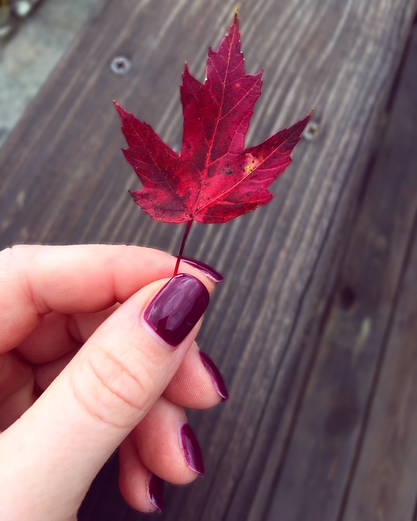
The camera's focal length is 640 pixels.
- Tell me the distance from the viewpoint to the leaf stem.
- 0.158 metres
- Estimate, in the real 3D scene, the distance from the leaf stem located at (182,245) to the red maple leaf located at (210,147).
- 0.025 metres
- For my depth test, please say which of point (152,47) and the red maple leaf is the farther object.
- point (152,47)
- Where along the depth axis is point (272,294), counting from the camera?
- 0.206 metres
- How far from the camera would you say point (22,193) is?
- 0.211 metres
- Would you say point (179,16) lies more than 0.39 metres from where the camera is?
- no
